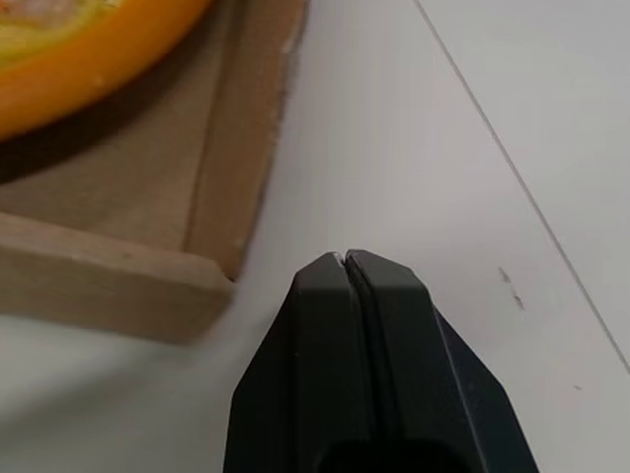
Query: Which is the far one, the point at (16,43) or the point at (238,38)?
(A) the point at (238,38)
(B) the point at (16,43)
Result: A
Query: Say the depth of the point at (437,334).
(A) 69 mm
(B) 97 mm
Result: A
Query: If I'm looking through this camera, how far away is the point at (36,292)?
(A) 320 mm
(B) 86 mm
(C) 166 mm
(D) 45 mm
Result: B
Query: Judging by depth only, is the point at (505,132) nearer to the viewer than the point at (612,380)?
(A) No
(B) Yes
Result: A
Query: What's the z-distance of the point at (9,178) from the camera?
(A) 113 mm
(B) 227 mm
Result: A
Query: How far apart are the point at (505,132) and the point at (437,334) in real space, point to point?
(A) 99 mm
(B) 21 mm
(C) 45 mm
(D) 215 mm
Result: A
